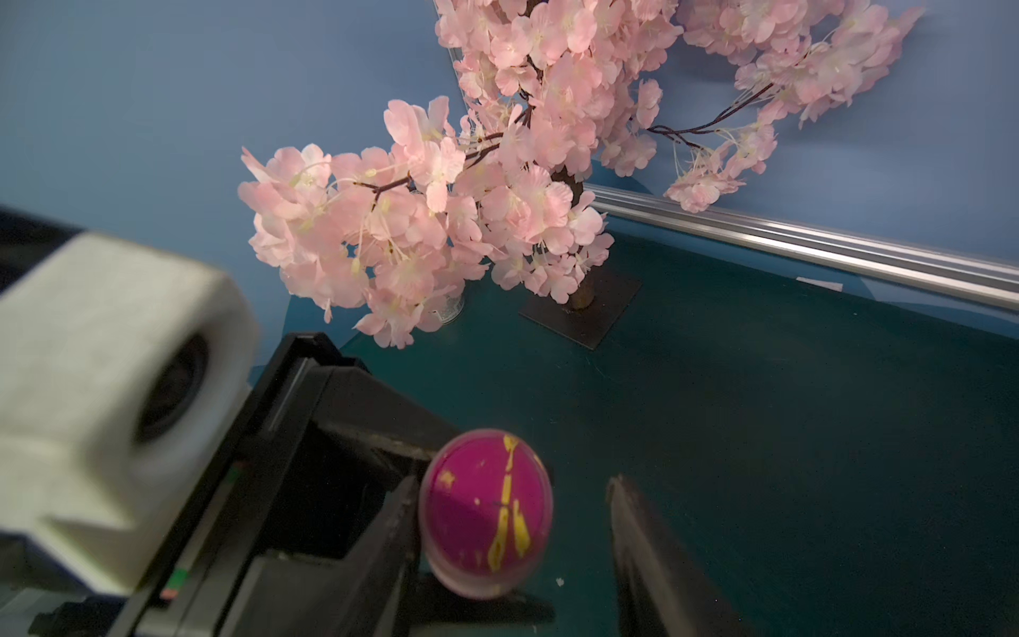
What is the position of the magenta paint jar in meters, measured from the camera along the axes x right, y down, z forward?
(-0.006, 0.042, 0.086)
